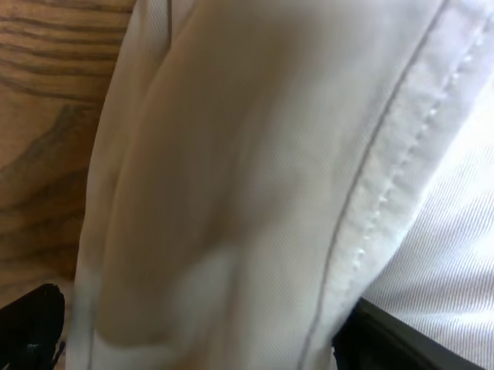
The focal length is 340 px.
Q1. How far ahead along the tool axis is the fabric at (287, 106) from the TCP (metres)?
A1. Estimated 0.016 metres.

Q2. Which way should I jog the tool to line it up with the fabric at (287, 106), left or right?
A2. Pretty sure it's right.

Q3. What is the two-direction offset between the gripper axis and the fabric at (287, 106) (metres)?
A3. Shift 0.024 metres to the right and 0.053 metres up.

